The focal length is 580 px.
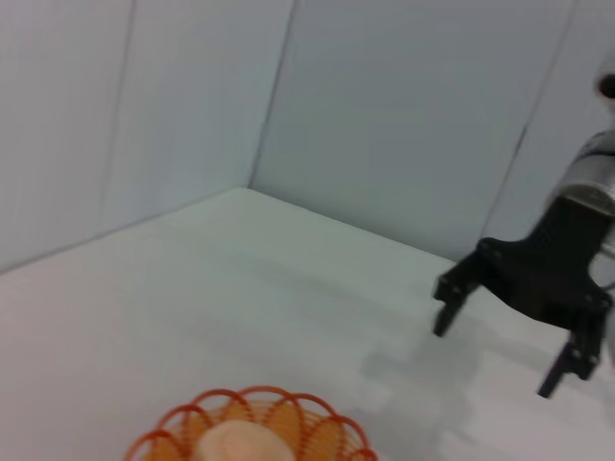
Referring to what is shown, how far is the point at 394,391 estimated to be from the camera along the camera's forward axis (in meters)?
0.524

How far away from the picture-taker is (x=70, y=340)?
1.535ft

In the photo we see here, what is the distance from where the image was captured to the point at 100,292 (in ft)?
1.797

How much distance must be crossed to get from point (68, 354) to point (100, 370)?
0.096 ft

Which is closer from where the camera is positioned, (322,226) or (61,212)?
(61,212)

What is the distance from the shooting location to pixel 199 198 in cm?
85.1

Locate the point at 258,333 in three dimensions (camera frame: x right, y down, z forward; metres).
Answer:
(-0.040, 0.095, 0.552)

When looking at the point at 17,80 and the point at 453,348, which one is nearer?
the point at 17,80

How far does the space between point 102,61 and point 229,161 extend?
353 millimetres

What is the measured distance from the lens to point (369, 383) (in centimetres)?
52.6

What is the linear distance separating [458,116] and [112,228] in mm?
512

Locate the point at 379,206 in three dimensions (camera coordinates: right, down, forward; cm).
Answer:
(12.5, -4.3, 93.3)

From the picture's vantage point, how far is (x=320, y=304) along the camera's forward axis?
25.33 inches

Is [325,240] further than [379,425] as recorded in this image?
Yes

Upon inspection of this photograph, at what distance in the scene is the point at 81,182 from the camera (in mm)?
590

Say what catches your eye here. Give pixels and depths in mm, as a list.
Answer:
- basket (285, 423): 392 mm

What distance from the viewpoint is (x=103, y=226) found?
0.657 m

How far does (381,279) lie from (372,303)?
0.084m
